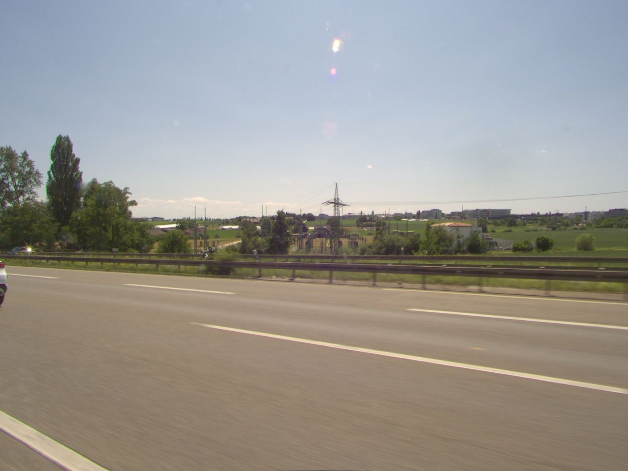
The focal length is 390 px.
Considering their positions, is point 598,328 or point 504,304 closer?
point 598,328

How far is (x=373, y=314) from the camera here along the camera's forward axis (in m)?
8.38

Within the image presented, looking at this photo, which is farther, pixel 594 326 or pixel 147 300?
pixel 147 300

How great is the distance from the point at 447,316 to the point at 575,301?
4949 mm

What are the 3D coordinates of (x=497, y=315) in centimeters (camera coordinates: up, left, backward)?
(-170, -406, -843)

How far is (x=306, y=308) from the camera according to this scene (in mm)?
9364

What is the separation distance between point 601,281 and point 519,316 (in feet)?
15.6

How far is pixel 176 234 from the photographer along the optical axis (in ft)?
169

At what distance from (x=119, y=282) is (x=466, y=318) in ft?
45.1

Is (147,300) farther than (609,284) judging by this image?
No

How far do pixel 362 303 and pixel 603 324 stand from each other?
5153 millimetres

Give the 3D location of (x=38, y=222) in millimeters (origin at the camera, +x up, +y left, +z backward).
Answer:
(2461, 55888, -79351)

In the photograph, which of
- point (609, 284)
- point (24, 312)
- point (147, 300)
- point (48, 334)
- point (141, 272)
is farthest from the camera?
point (141, 272)

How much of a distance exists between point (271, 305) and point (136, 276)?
1208 cm

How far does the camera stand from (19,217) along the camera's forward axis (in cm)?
7774

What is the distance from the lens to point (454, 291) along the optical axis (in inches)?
504

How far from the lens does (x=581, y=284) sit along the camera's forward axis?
1354 centimetres

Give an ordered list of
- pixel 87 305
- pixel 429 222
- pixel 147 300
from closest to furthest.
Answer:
pixel 87 305
pixel 147 300
pixel 429 222

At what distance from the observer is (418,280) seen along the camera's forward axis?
1615 cm

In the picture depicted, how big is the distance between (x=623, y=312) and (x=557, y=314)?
1776 millimetres

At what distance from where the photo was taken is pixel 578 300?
1074 centimetres

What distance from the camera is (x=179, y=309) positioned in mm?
9268

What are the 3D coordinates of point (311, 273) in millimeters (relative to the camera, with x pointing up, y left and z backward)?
(-1764, 127, -18489)
